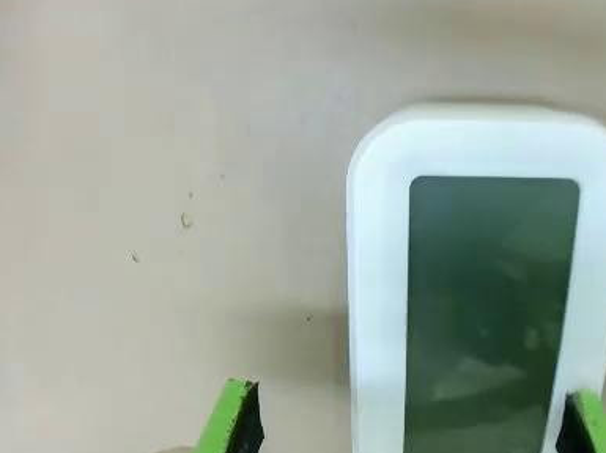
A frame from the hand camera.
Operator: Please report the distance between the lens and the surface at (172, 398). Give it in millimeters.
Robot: Estimated at 223 mm.
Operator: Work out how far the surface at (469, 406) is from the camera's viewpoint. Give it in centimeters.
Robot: Roughly 15.0 cm.
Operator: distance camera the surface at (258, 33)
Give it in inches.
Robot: It's about 6.8 in away.
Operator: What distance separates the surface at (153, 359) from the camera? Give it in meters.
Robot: Looks like 0.219 m.
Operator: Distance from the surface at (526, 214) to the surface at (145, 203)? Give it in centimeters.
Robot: Approximately 13.0 cm.
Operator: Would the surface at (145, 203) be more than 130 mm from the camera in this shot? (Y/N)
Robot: Y.
